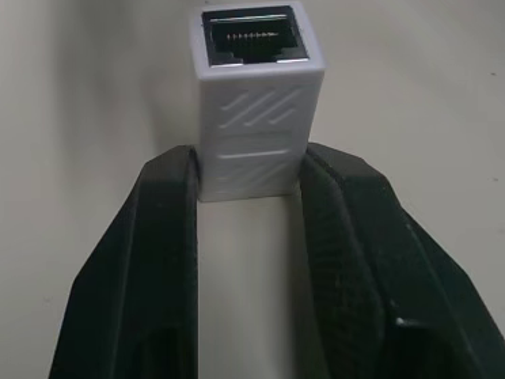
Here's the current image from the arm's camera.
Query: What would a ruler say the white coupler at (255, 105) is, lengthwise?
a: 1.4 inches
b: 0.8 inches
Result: a
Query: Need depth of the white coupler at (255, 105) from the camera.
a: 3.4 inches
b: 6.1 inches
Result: a
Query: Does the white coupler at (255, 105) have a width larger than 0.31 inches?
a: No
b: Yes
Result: b
